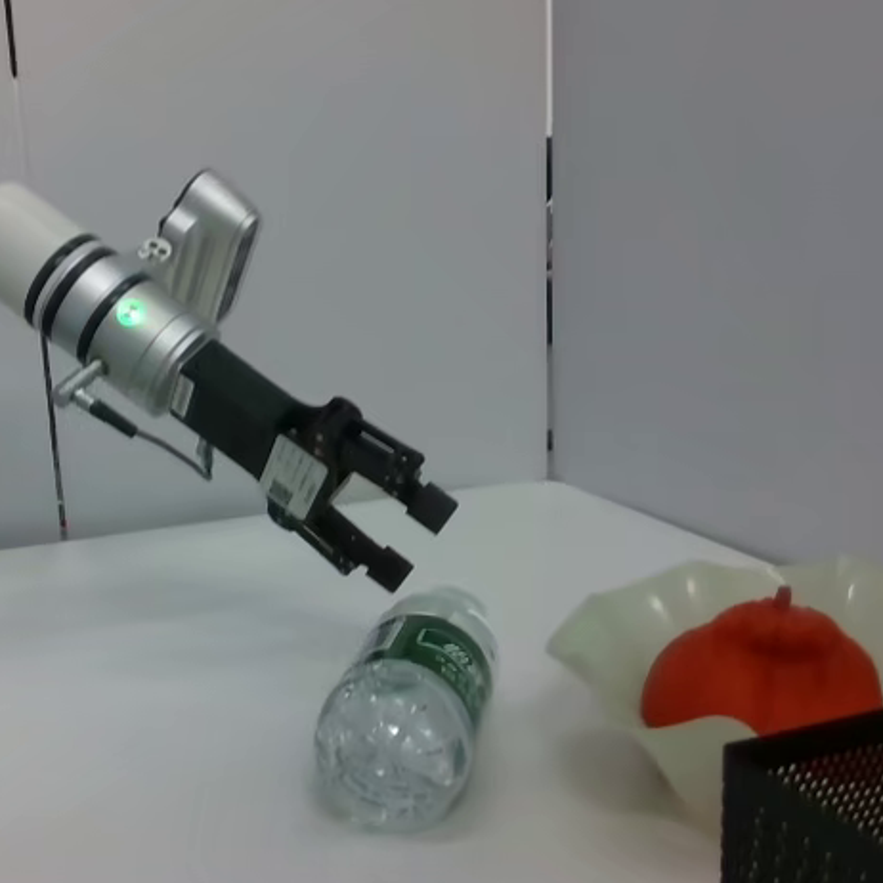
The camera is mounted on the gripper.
- the bottle at (411,708) real width: 0.059 metres
- the pen holder at (813,822) / the plate at (612,648) distance: 0.249 metres
- depth at the plate at (612,648): 0.487 metres
- further back: the pen holder at (813,822) or the bottle at (411,708): The bottle
